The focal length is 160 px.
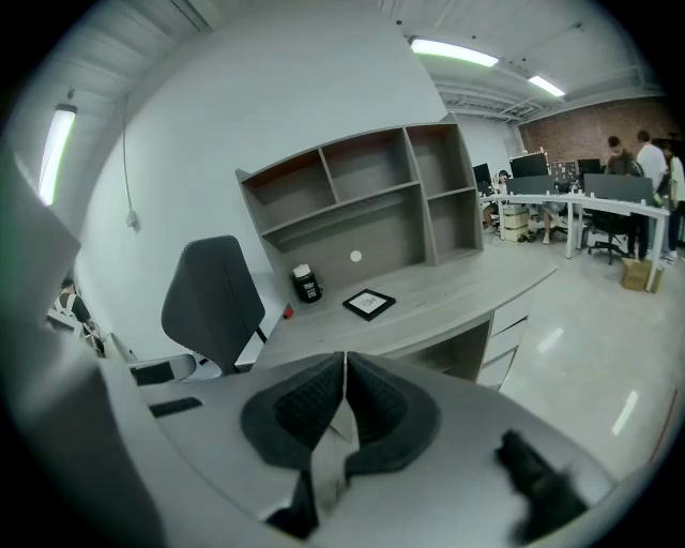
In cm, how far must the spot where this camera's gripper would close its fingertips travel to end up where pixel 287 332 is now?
47.7

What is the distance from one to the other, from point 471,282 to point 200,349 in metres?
0.83

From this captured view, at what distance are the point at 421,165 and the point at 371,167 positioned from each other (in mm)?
225

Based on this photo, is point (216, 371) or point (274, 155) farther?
point (274, 155)

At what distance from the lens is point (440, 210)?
0.66m

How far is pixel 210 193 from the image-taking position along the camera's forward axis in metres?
0.59

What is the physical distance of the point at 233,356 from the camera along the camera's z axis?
1.467ft

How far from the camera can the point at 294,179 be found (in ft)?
1.96

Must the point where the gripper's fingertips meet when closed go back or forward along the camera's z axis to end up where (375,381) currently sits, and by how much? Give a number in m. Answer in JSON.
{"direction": "back", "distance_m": 0.032}

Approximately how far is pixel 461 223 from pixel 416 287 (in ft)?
1.51

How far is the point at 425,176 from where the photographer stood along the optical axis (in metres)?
0.61

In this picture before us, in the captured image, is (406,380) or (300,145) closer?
(406,380)

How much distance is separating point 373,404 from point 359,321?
15.40 inches

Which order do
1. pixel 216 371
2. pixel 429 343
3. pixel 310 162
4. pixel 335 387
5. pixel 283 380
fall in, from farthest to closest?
pixel 310 162
pixel 216 371
pixel 429 343
pixel 335 387
pixel 283 380

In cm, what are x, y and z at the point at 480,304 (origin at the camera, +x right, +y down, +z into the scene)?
(34.4, 7.7, 33.7)

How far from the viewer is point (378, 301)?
507 millimetres

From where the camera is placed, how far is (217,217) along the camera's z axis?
0.63m

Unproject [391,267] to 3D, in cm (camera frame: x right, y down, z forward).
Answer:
(21.9, -3.4, 74.0)

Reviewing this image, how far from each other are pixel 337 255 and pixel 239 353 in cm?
55.3

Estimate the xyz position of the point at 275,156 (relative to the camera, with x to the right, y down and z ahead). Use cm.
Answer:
(-29.3, -50.0, 56.8)

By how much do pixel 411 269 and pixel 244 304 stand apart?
70.5cm

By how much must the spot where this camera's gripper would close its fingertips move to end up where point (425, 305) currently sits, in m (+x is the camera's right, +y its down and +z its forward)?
(0.234, 0.035, 0.315)

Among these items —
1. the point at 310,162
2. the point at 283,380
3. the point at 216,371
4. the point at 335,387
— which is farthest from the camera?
the point at 310,162

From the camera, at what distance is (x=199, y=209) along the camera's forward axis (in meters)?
0.61

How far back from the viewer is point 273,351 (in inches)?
17.15

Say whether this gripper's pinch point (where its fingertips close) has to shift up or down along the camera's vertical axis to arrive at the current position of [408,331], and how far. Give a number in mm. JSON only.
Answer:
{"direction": "down", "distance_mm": 83}

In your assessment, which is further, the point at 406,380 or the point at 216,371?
the point at 216,371
